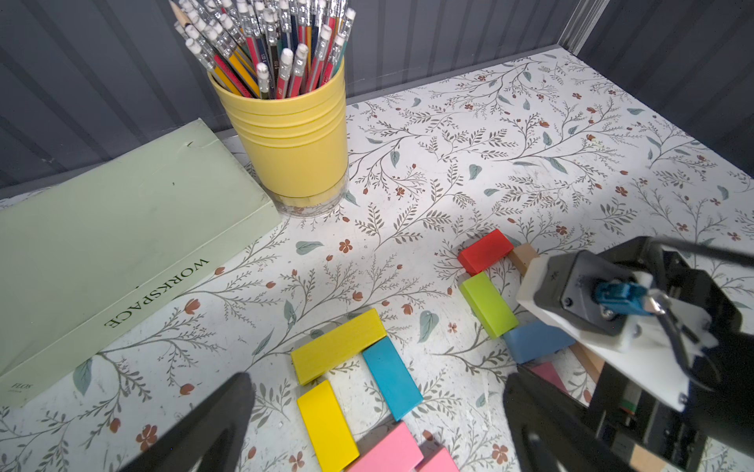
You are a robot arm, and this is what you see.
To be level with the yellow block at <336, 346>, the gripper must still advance 11.7 centimetres.
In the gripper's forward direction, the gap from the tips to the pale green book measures 17.3 centimetres.
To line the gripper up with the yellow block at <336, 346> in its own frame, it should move 3.8 centimetres to the left and 11.5 centimetres down.
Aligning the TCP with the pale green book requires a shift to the left.
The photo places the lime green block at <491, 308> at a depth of 27.5 centimetres.
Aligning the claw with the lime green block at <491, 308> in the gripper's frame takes 11.9 centimetres to the right and 10.1 centimetres down.
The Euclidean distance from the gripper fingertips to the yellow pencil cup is 20.0 centimetres.
